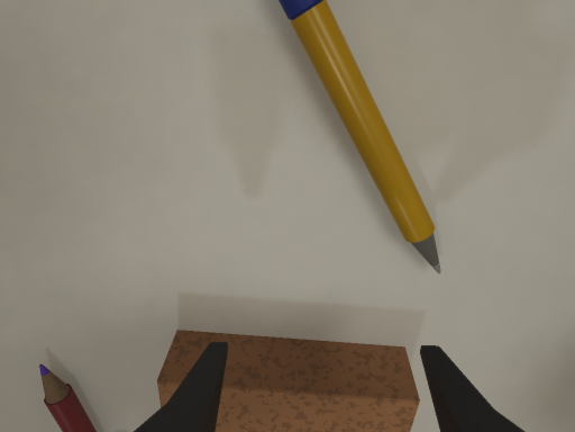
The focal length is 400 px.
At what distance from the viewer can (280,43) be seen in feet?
0.484

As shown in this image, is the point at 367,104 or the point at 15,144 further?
the point at 15,144

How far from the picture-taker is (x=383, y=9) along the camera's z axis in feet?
0.462

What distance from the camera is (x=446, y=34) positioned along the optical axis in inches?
5.66

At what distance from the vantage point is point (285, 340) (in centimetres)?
21.5

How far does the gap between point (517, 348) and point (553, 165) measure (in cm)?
10.3

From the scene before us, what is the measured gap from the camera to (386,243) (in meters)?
0.186

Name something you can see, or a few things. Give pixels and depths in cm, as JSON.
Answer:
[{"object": "marker", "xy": [363, 120], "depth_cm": 14.6}, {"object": "box", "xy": [301, 384], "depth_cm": 19.1}]

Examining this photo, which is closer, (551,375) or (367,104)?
(367,104)

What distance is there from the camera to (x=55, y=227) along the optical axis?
0.191 metres

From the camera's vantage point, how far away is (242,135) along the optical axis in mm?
165

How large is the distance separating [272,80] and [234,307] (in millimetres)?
116

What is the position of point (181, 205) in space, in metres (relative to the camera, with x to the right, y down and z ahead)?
(-0.048, -0.005, 0.182)

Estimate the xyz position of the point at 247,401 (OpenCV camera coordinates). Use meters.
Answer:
(-0.019, 0.088, 0.191)

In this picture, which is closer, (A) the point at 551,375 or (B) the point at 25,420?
(A) the point at 551,375

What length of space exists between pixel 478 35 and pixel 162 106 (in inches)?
4.78

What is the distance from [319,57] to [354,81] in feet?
0.048

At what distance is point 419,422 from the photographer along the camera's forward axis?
0.804ft
